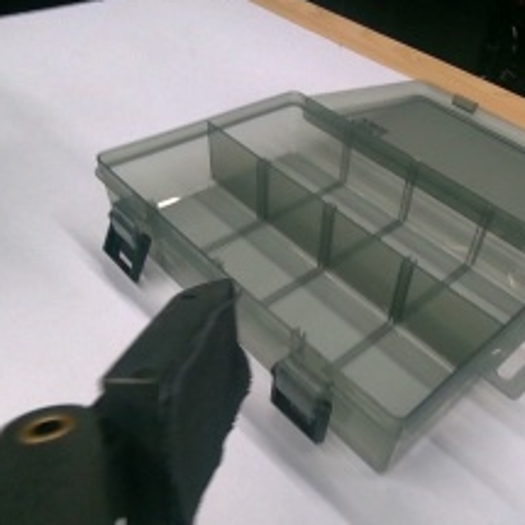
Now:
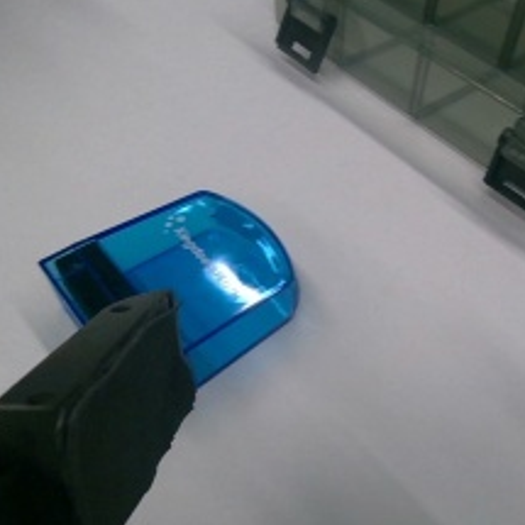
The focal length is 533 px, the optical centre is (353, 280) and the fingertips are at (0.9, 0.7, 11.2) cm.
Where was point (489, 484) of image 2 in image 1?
out of view
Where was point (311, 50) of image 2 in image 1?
[131, 261]
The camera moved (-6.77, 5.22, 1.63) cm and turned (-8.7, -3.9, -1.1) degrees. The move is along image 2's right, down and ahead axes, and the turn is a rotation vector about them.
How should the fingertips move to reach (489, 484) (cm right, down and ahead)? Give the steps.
Match in image 1: out of view, so can't triangulate
Estimated depth: about 14.1 cm
Right of the camera = (x - centre x) * depth / focal length = (489 - 353) * 14.1 / 533 = 3.6 cm
Down from the camera = (y - centre y) * depth / focal length = (484 - 280) * 14.1 / 533 = 5.4 cm
Offset = (right, down, depth) - fingertips = (3.6, 5.4, 14.1) - (0.9, 0.7, 11.2) = (2.7, 4.7, 2.9) cm
Would closing now pinch that exact spot? no
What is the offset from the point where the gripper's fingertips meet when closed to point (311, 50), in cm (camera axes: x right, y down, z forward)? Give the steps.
Match in image 1: (131, 261)
Lens distortion: small
Without the rotation = (131, 261) rotated by (8.7, 3.9, 1.1) degrees = (170, 176)
Disparity in x = 170 - 311 = -141 px
Pixels from centre = 170 - 353 = -183 px
Depth = (focal length * move right - pixels from centre * move ahead) / disparity = (533 * (-6.77) - (-183) * 1.63) / (-141) = (-3608.41 - (-298.29)) / (-141) = -3310.12 / (-141) = 23.5 cm
Right of the camera = (x - centre x) * depth / focal length = (311 - 353) * 23.5 / 533 = -1.9 cm
Down from the camera = (y - centre y) * depth / focal length = (50 - 280) * 23.5 / 533 = -10.1 cm
Offset = (right, down, depth) - fingertips = (-1.9, -10.1, 23.5) - (0.9, 0.7, 11.2) = (-2.8, -10.8, 12.3) cm
Would closing now pinch that exact spot? no
